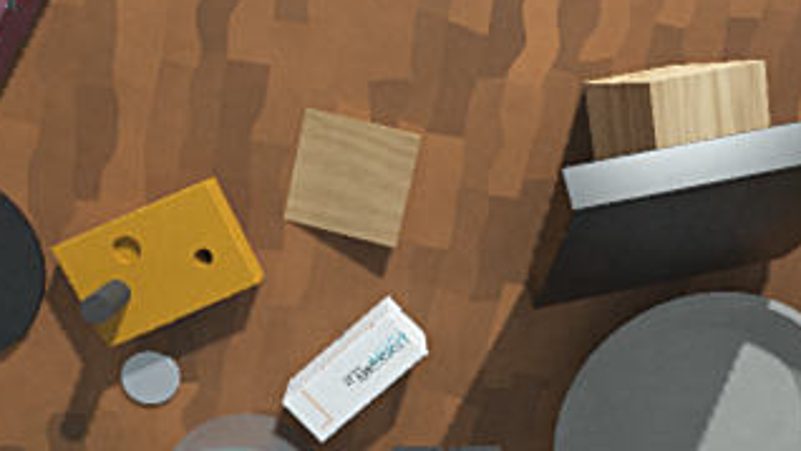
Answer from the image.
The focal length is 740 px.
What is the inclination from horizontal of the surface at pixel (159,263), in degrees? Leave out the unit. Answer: 0
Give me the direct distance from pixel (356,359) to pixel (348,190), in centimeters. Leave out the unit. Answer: 7.4
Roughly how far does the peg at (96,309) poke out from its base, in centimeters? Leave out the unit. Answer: 2.3
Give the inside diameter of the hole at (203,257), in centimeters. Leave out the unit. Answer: 0.8
